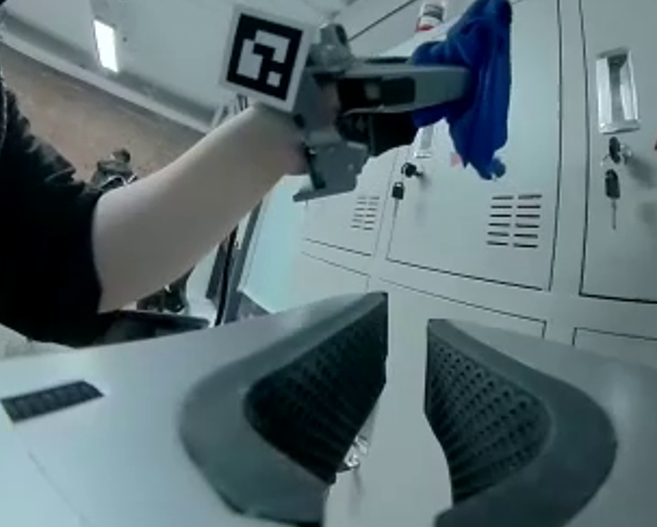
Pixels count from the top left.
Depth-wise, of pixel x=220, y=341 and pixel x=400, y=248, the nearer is pixel x=220, y=341.
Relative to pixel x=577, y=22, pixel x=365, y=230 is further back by 12.4 inches.
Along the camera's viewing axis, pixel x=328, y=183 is 10.8 inches out.
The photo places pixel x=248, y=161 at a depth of 10.8 inches.
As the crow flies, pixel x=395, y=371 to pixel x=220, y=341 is 15.9 inches.
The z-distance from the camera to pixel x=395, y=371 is 17.9 inches.
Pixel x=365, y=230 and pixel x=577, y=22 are 17.9 inches apart.
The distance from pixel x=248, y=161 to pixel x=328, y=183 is 2.8 inches.
